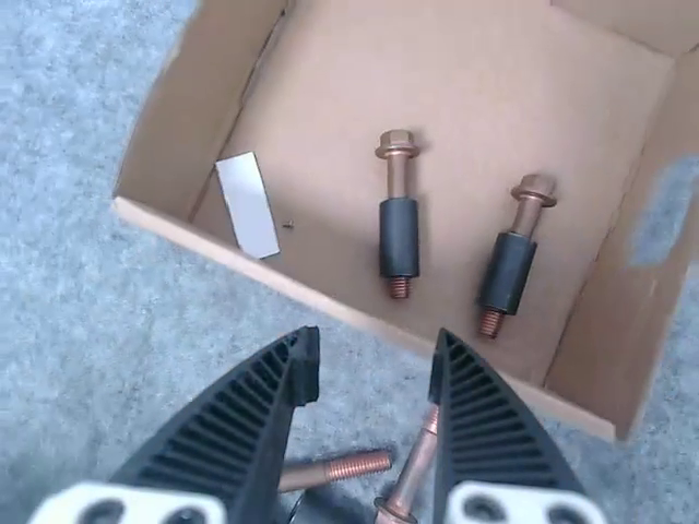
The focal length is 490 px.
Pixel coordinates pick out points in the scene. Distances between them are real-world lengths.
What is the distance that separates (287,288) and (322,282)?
0.066m

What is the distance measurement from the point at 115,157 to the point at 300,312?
0.116m

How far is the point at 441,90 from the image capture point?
238 mm

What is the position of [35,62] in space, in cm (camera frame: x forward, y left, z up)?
(24.1, 16.0, 9.8)

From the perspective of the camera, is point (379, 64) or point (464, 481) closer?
point (464, 481)

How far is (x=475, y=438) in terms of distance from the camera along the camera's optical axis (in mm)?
90

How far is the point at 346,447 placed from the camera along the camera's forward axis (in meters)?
0.224

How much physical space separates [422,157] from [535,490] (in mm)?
179

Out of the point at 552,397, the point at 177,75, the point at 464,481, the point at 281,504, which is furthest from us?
the point at 281,504

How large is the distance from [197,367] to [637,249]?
7.82 inches

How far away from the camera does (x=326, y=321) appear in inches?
9.04

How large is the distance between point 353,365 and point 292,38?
15.9 centimetres

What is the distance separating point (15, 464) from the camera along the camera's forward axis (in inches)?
8.79

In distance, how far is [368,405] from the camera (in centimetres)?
22.6

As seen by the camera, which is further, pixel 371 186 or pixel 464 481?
pixel 371 186

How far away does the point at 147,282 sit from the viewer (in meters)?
0.231

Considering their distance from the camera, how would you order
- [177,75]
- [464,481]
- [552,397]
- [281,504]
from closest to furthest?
[464,481]
[552,397]
[177,75]
[281,504]

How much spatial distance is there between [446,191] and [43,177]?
192 mm

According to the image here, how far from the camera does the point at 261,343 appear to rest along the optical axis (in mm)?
229

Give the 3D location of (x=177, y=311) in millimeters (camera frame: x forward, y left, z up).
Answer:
(230, 85, -23)

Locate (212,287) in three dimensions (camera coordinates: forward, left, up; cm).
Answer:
(23.1, 6.9, -1.2)

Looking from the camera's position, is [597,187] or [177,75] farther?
[597,187]

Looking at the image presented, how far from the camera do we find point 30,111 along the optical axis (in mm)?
239
